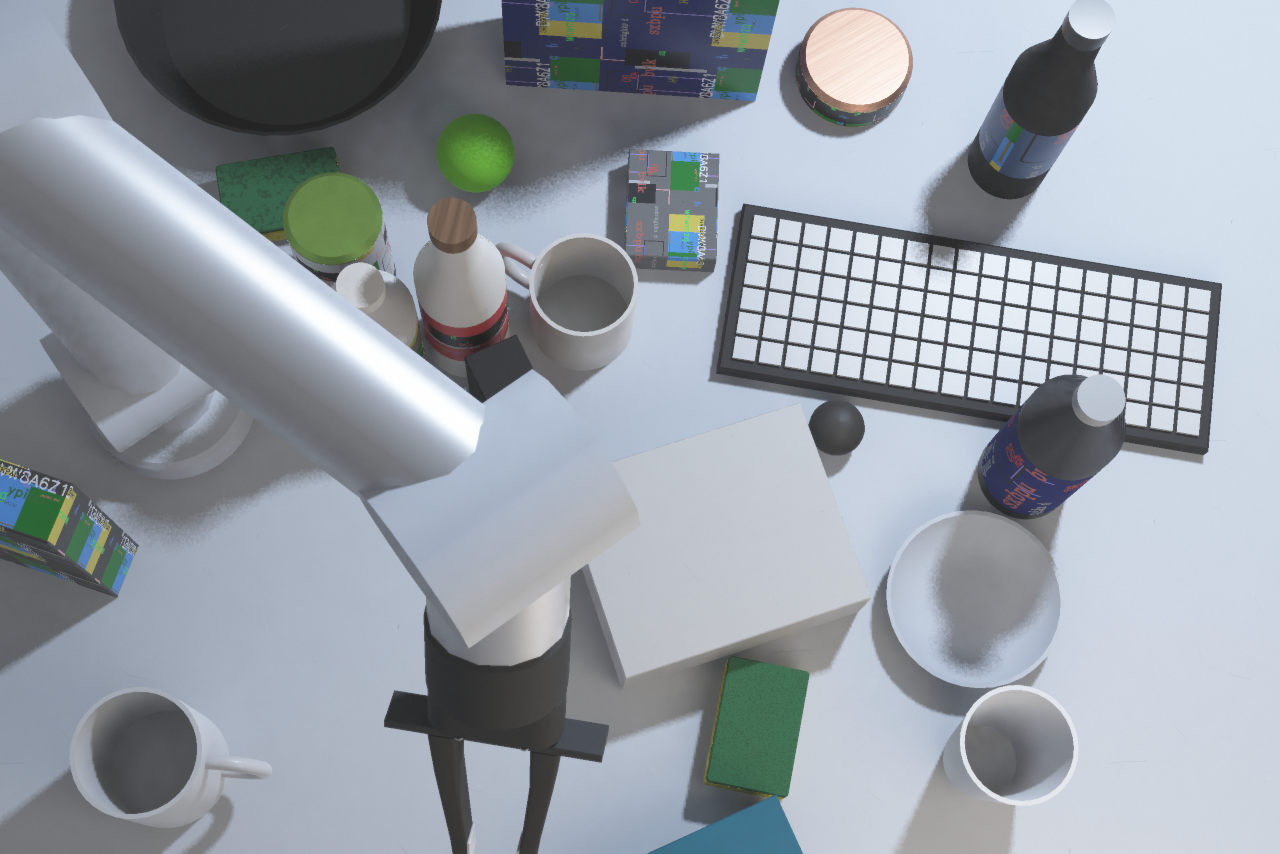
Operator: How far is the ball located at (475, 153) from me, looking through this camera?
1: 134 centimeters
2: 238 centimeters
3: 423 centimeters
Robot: 1
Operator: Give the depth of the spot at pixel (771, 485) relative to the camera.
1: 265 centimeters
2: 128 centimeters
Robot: 2
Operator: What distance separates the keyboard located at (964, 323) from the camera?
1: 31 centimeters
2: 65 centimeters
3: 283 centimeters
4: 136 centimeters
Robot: 4
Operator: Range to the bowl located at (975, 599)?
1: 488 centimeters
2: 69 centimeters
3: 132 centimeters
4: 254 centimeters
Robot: 3
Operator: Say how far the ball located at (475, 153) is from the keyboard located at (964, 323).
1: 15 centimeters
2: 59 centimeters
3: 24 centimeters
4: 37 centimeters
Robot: 4
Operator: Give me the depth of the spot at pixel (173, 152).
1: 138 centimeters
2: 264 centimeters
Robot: 1
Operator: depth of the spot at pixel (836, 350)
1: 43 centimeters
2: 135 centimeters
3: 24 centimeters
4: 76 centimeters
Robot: 2
